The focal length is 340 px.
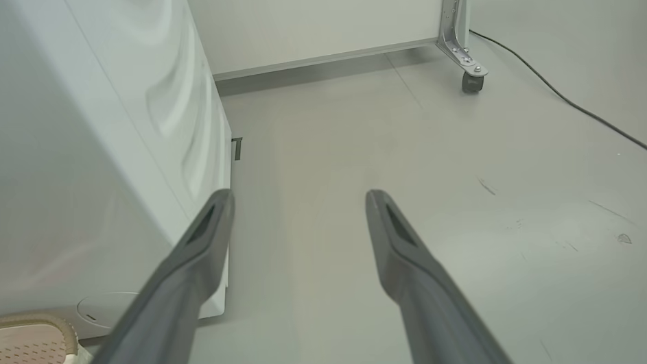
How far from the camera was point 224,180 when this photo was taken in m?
0.604

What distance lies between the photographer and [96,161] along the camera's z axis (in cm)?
23.4

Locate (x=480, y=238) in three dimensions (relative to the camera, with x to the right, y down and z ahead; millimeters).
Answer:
(232, 85, 524)

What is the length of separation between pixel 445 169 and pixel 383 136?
15.0 centimetres

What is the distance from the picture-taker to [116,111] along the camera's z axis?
25.3cm

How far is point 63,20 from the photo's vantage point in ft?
0.672

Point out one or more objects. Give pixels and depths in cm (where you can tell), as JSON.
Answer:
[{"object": "castor", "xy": [468, 77], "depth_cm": 79.4}, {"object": "black cable", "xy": [616, 129]}]

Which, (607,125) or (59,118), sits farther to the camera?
(607,125)

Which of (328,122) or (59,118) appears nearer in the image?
(59,118)

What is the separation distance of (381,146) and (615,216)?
38.3 centimetres

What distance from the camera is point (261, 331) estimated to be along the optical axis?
437mm

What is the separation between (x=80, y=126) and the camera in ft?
0.704

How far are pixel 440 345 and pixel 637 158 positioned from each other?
76.2 cm

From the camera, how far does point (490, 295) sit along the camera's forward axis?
45.6 centimetres

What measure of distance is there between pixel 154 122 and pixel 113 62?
75 millimetres

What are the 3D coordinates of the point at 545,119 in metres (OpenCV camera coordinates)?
(0.442, -0.125, 0.723)

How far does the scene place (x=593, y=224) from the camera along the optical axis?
0.529 metres
